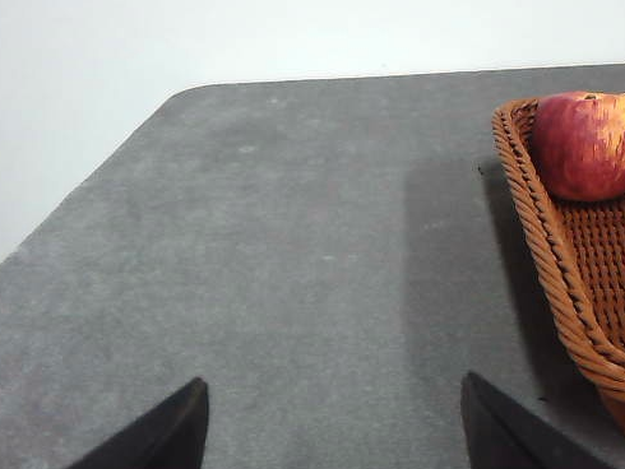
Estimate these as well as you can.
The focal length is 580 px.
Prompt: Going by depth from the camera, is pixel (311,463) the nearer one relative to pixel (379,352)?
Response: Yep.

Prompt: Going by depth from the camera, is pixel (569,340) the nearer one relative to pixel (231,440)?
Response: Yep.

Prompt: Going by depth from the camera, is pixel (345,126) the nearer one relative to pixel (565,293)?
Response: Nope.

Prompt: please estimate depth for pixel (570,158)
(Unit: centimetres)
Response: 35.6 cm.

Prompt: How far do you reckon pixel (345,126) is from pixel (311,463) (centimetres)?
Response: 40.0 cm.

